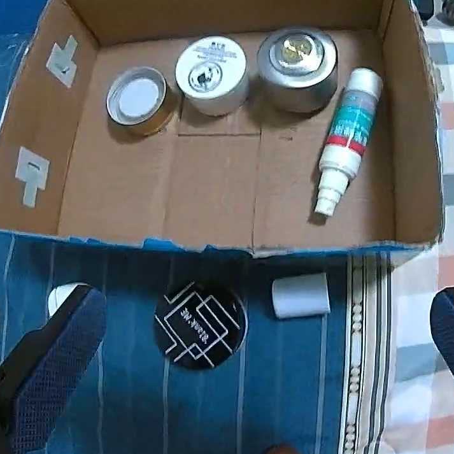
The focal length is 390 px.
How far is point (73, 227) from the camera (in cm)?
32.4
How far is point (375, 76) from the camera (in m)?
0.308
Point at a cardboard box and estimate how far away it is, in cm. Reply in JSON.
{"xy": [236, 179], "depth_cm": 32.0}
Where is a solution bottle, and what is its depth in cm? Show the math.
Position in the image: (356, 111)
Opposite edges: (327, 136), (365, 148)
Apparent span = sqrt((365 - 327)^2 + (148 - 136)^2) = 40 px
Physical span ≈ 3.1 cm
Depth = focal length * physical span / apparent span = 390 * 3.1 / 40 = 30.2 cm
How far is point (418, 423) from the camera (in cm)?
24.2
